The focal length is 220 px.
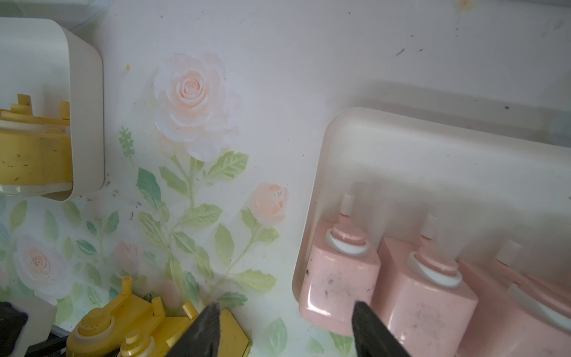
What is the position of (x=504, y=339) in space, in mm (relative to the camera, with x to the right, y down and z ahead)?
(152, 104, 146)

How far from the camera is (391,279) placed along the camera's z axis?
0.548ft

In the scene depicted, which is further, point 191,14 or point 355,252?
point 191,14

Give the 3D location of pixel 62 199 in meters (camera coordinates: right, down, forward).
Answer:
(-0.265, 0.023, 0.259)

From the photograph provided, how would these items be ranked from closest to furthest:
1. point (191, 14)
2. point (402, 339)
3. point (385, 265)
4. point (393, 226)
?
point (402, 339) < point (385, 265) < point (393, 226) < point (191, 14)

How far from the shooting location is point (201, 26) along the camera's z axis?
9.65 inches

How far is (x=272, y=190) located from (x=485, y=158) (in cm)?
20.8

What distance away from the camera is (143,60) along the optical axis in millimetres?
264

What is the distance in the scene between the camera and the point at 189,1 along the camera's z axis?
24.5 cm

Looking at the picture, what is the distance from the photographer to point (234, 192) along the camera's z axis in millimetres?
260

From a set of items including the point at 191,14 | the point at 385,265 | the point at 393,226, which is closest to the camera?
the point at 385,265

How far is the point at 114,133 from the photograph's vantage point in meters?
0.285

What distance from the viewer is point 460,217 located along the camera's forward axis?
0.690ft

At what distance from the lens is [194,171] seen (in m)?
0.268

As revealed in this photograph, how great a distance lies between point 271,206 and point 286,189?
2.7cm

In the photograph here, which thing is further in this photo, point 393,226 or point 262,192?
point 262,192

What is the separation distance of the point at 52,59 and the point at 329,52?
1.161ft

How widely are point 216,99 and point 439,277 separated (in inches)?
10.23

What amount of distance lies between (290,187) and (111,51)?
267 mm

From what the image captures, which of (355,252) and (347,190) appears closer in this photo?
(355,252)

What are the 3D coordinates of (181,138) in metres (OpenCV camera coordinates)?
(-0.126, -0.045, 0.266)

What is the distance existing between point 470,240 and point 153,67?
15.18 inches

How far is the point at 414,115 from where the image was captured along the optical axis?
21.1cm
